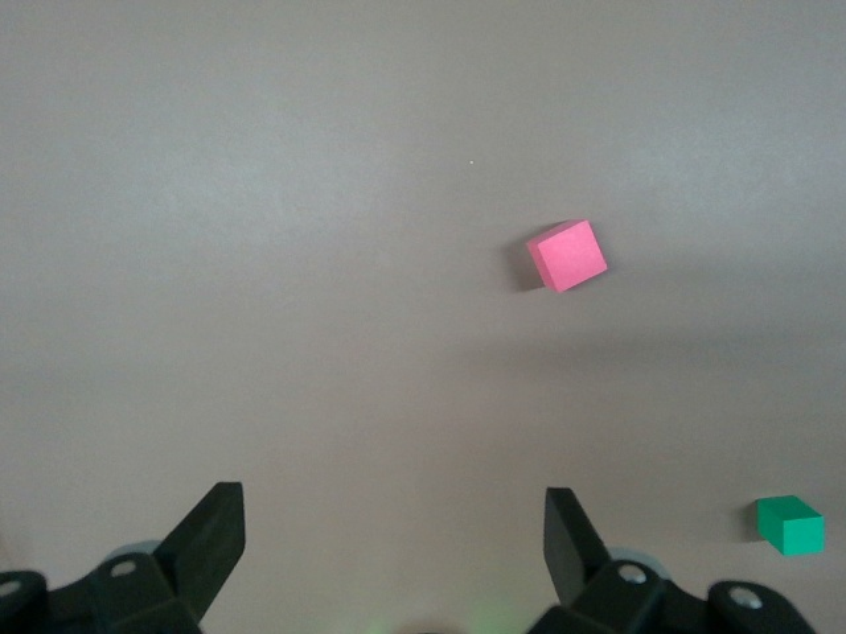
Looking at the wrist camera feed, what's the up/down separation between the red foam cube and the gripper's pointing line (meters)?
up: 0.104
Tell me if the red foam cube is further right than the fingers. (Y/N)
Y
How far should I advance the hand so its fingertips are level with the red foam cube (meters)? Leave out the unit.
0.394
